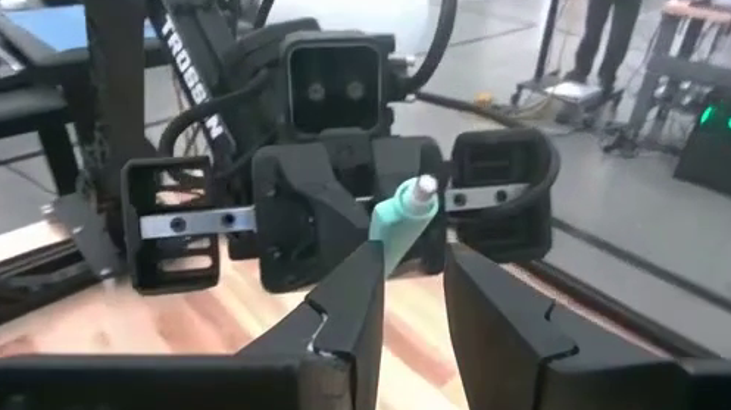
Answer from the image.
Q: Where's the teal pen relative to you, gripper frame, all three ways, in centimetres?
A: 0.3 centimeters to the left, 1.0 centimeters up and 0.1 centimeters forward to get there.
